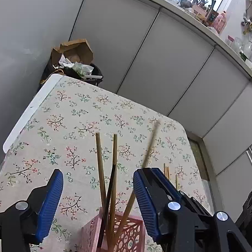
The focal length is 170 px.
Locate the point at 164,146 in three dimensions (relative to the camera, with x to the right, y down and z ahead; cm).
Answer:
(13.3, 6.9, 56.9)

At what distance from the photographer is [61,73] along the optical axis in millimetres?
646

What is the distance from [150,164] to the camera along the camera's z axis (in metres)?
0.478

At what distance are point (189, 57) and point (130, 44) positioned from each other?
0.366m

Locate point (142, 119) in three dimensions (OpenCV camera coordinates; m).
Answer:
(0.058, -0.025, 0.613)

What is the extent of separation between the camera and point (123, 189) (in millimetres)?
377

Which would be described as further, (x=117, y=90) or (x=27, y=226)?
(x=117, y=90)

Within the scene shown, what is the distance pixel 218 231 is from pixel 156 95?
3.582 ft

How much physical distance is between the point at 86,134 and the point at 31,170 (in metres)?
0.182

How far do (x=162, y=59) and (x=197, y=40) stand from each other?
26.1 centimetres

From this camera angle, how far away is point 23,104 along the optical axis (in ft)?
1.984

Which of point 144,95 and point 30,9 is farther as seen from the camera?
point 144,95

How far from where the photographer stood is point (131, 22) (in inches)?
32.11

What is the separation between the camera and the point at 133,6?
29.68 inches

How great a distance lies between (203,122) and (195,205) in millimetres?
1193

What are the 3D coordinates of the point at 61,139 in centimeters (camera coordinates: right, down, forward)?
(-15.5, 3.1, 38.5)

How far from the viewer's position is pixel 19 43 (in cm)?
37.9

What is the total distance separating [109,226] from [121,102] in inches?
18.57

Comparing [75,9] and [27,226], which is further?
[75,9]

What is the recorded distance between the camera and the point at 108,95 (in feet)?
2.030

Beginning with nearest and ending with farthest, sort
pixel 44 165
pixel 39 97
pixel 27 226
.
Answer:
pixel 27 226
pixel 44 165
pixel 39 97

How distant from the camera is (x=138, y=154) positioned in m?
0.482

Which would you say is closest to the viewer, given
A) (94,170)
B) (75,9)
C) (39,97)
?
(94,170)
